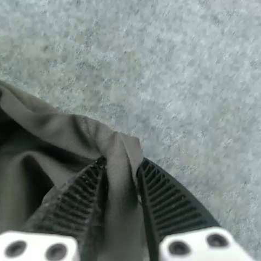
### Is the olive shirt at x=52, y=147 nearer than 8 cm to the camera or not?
no

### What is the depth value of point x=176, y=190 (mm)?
Maybe 106 mm.

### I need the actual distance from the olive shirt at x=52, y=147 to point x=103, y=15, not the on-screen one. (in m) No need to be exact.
0.11 m or so.

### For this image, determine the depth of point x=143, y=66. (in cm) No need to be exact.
The depth is 19 cm.

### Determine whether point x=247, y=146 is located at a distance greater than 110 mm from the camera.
yes

